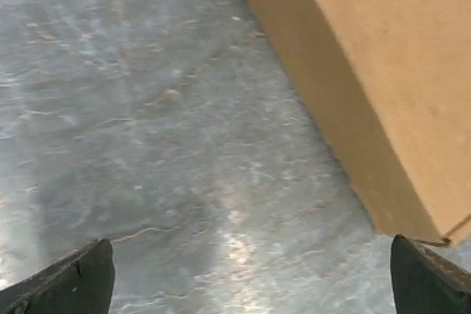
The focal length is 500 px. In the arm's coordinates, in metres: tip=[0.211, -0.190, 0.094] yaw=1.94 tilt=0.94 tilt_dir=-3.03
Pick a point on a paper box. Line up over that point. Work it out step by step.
Paper box: pixel (402, 51)
Going straight down, the gripper lands at: (192, 237)
Offset right in the image ~ 0.077 m
Offset up in the image ~ 0.077 m
Image right, in the arm's axes = (cos(yaw), sin(yaw)) = (cos(1.94), sin(1.94)) = (-0.361, 0.933)
Image up, in the arm's axes = (-sin(yaw), cos(yaw)) = (-0.933, -0.361)
Move = offset right * image right + offset up * image up = 0.077 * (-0.361, 0.933) + 0.077 * (-0.933, -0.361) = (-0.100, 0.044) m
Goal = tip + move = (0.211, -0.190) + (-0.100, 0.044) = (0.111, -0.146) m
Length of the move = sqrt((-0.100)**2 + 0.044**2) = 0.109 m
Lined up to begin with (within 0.02 m)? 0.109 >= 0.02, so no
